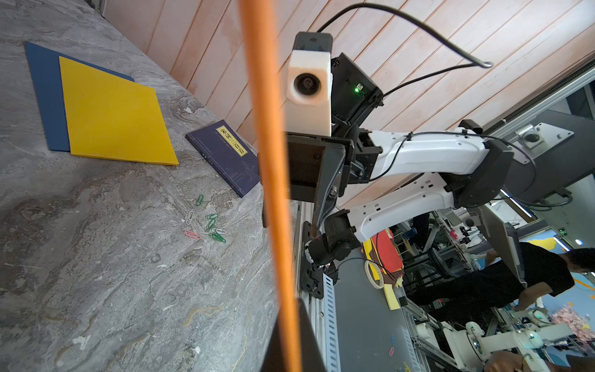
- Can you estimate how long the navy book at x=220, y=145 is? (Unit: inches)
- about 7.1 inches
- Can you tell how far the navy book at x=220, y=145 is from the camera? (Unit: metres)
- about 0.511 metres
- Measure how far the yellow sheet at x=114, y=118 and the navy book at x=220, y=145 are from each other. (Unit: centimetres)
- about 19.8 centimetres
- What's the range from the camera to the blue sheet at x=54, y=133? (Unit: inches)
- about 11.6 inches
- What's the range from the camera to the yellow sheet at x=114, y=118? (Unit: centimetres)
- about 37.2 centimetres
